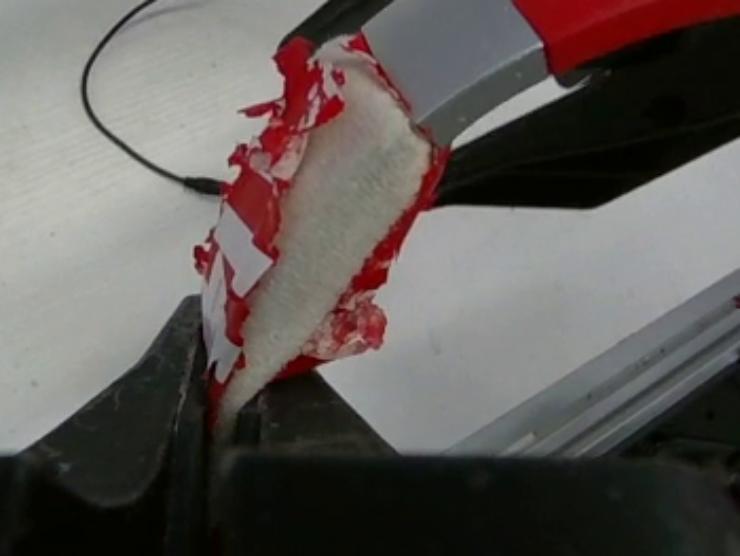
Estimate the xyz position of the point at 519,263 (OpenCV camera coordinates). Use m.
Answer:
(0.088, -0.010, 0.513)

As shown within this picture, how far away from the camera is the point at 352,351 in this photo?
0.333 ft

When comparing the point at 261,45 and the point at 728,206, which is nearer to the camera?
the point at 261,45

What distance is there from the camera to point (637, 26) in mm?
86

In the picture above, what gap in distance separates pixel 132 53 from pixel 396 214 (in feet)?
1.189

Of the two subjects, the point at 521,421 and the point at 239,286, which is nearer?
the point at 239,286

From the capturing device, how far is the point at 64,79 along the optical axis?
15.56 inches

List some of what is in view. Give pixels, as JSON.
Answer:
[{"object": "thin black cable", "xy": [85, 89]}]

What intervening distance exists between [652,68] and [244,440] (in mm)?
137

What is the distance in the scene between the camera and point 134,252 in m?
0.408

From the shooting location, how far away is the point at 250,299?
92 mm

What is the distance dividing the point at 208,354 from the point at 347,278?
3.0cm

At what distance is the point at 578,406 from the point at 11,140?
362 mm

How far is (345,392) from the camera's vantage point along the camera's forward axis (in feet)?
1.501

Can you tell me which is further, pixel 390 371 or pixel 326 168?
pixel 390 371

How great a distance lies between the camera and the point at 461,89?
0.273ft

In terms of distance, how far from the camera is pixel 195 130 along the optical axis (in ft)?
1.394

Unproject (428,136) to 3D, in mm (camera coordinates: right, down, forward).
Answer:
(6, -15, 86)
